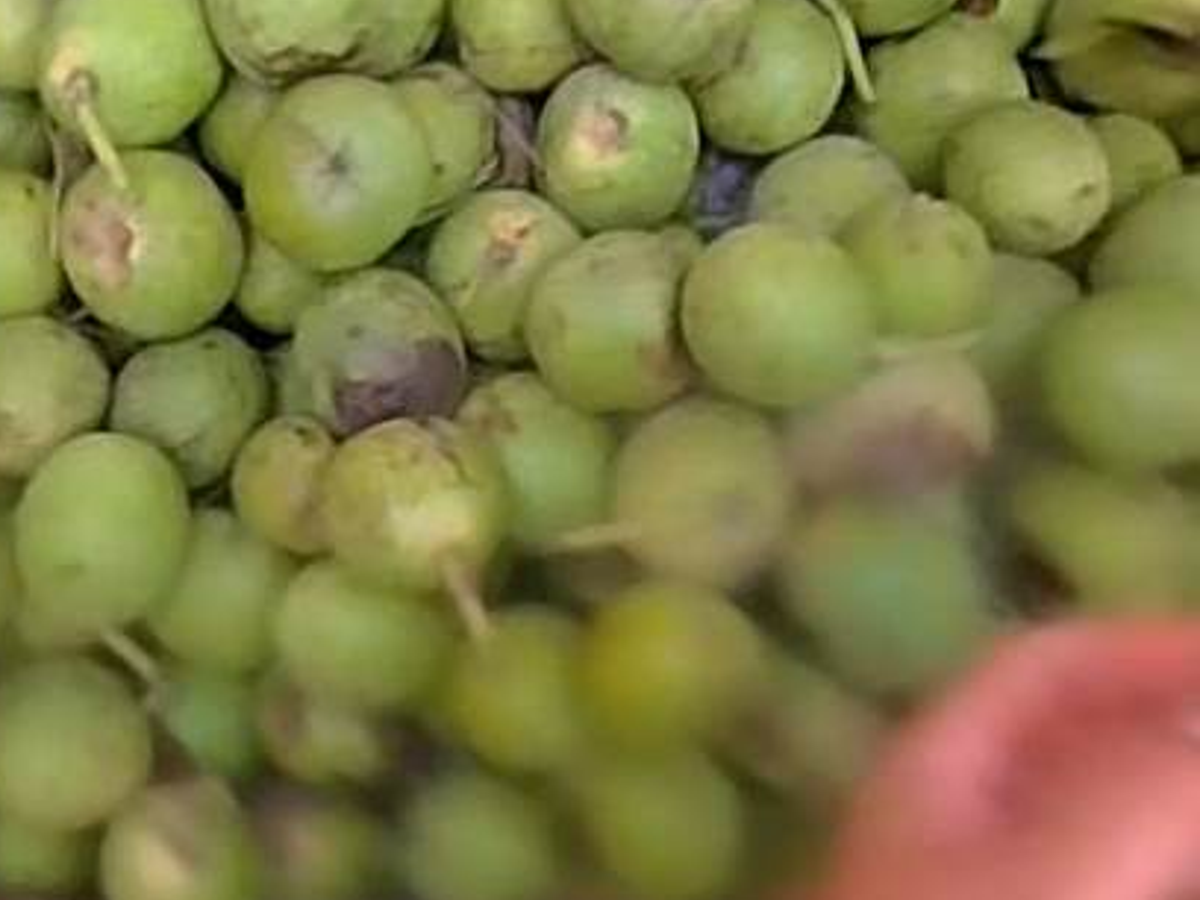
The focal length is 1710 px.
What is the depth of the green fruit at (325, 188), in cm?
43.5
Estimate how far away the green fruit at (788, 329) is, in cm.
40.5
